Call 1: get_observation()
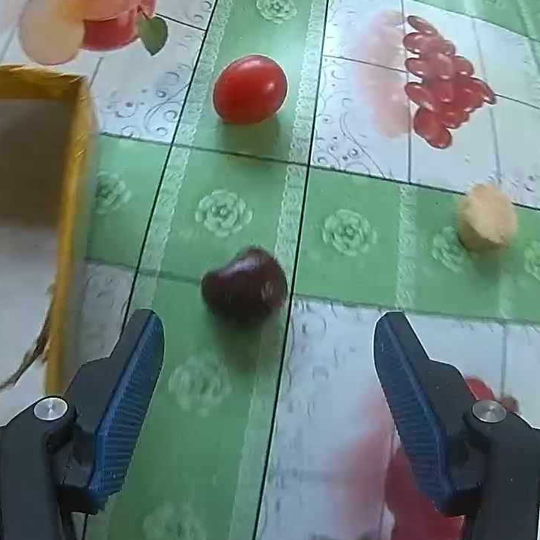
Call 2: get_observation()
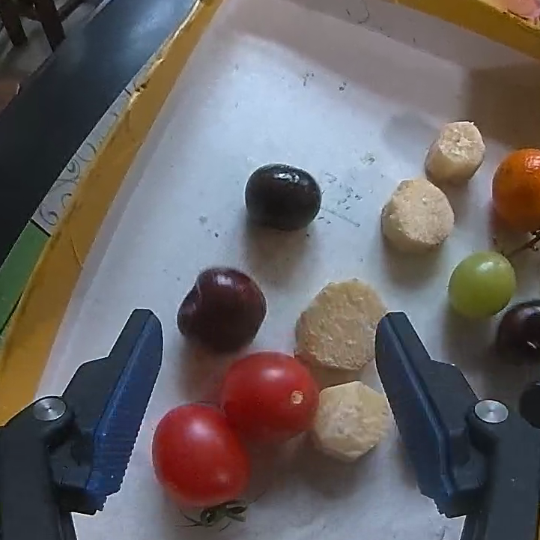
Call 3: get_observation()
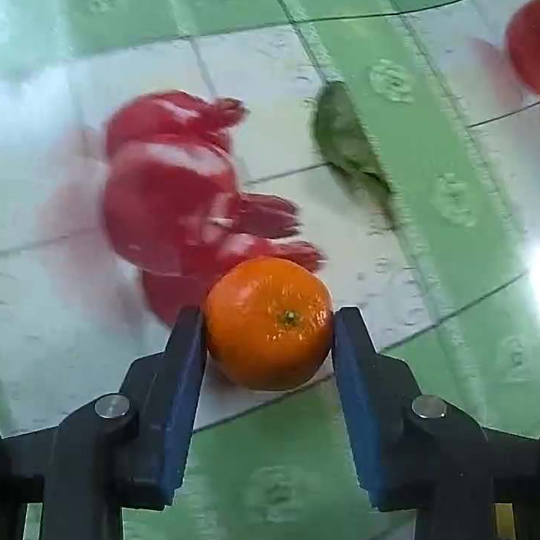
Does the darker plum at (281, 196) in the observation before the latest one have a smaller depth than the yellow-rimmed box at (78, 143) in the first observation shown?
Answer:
no
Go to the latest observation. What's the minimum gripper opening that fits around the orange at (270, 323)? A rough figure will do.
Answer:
about 32 millimeters
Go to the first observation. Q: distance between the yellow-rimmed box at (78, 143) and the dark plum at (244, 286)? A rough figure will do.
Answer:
about 73 millimeters
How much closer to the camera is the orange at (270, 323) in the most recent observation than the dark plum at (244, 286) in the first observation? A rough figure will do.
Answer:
44 millimeters
